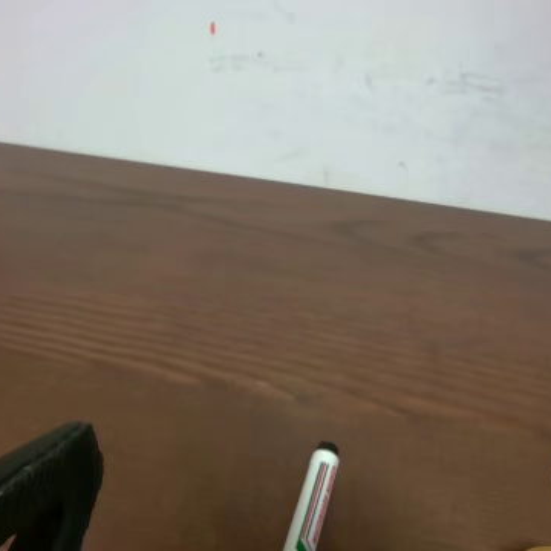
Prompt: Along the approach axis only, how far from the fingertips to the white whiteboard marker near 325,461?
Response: 127mm.

